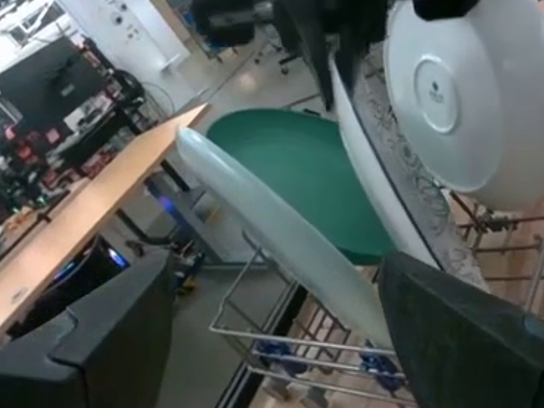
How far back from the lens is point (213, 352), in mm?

2114 millimetres.

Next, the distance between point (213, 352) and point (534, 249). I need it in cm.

184.9 centimetres.

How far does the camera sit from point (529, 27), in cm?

31.4 centimetres.

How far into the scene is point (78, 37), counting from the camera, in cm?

286.2 centimetres.

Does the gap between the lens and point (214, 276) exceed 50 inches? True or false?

True.

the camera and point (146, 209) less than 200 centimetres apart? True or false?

False.

